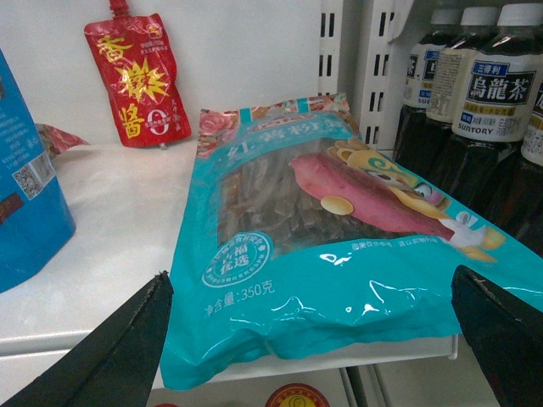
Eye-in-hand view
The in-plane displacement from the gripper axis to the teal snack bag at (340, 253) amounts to 2.2 centimetres right and 3.5 centimetres down.
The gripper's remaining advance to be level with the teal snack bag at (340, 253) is 6.4 centimetres.
